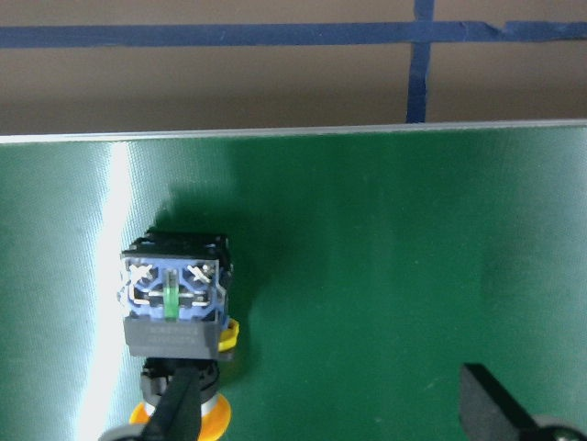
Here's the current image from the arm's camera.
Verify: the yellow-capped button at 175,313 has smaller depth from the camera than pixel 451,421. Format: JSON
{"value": true}
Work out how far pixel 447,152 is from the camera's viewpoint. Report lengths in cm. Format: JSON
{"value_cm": 16.1}
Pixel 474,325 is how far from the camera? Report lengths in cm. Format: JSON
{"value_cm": 18.1}
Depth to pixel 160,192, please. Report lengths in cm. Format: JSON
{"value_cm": 16.4}
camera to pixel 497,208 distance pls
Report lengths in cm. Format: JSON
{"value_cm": 16.7}
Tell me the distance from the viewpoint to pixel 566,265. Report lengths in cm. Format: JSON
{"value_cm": 17.4}
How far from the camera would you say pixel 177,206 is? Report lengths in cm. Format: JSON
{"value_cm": 16.6}
